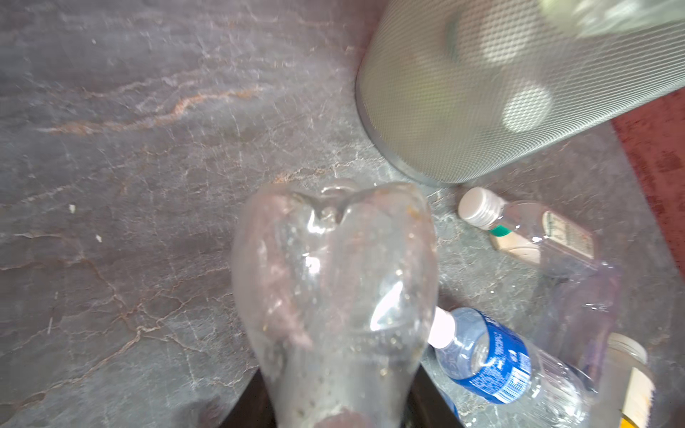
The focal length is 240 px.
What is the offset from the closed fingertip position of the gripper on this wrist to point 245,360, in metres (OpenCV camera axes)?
(-0.074, 0.060, 0.098)

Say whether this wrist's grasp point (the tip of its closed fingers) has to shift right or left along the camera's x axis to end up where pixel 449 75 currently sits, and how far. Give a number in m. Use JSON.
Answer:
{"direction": "right", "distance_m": 0.089}

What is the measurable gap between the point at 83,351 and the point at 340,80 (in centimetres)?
33.1

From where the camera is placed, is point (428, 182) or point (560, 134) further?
point (428, 182)

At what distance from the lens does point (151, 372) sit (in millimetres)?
171

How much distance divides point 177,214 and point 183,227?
12mm

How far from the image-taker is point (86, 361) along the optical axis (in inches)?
6.38

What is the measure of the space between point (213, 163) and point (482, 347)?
0.910ft

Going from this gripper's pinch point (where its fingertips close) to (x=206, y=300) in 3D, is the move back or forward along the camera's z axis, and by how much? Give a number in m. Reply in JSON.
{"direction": "forward", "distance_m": 0.100}

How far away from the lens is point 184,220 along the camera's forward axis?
0.671ft

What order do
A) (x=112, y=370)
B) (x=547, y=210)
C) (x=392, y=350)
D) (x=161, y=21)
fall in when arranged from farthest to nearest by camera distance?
(x=547, y=210)
(x=161, y=21)
(x=112, y=370)
(x=392, y=350)

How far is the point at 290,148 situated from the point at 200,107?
93 mm

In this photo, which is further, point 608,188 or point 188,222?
point 608,188

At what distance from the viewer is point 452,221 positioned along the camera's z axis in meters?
0.301

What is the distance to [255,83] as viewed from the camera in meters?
0.263

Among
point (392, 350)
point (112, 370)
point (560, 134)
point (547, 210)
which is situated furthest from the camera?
point (547, 210)

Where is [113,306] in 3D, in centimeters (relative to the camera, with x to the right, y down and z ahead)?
(-16.4, 6.4, 17.4)

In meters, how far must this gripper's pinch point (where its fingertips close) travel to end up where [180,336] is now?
0.154

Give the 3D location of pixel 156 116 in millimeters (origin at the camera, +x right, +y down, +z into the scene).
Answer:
(-168, -82, 220)

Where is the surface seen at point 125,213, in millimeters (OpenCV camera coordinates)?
(-172, 1, 192)

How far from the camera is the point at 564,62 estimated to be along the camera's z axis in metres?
0.150

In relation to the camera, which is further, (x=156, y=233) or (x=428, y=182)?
(x=428, y=182)

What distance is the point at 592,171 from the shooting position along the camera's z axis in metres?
0.442

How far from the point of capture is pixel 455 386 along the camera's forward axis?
24.3cm

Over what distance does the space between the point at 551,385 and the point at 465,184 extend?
212 mm

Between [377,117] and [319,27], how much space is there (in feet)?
0.500

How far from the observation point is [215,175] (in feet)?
0.732
